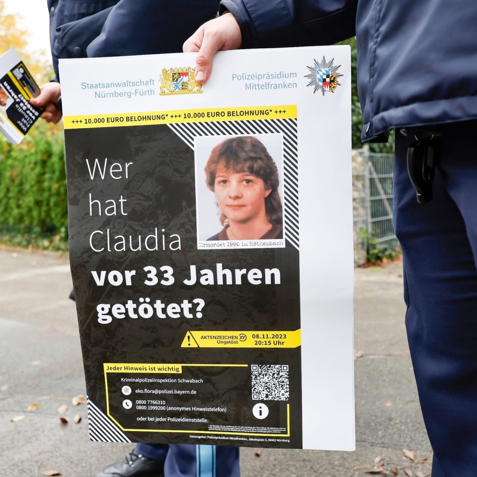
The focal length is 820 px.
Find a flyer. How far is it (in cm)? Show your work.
Pixel: (214, 247)
Endpoints: (192, 55), (228, 444)
Apparent size = √((228 - 192)² + (444 - 55)²) = 391 px
True size ≈ 58.1 cm
Distance = focal length · true size / apparent size = 820 · 58.1 / 391 = 121.8 cm
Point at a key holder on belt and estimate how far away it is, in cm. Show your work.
Pixel: (422, 163)
Endpoints: (420, 128), (423, 203)
Apparent size = √((423 - 420)² + (203 - 128)²) = 75 px
True size ≈ 9.8 cm
Distance = focal length · true size / apparent size = 820 · 9.8 / 75 = 107.1 cm
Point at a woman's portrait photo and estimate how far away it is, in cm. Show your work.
Pixel: (239, 191)
Endpoints: (239, 136), (240, 245)
Apparent size = √((240 - 239)² + (245 - 136)²) = 109 px
True size ≈ 15.9 cm
Distance = focal length · true size / apparent size = 820 · 15.9 / 109 = 119.6 cm
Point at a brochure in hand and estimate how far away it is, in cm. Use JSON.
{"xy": [6, 95], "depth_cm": 156.6}
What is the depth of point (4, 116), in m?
1.556
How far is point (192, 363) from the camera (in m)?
1.256
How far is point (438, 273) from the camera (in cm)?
113.6
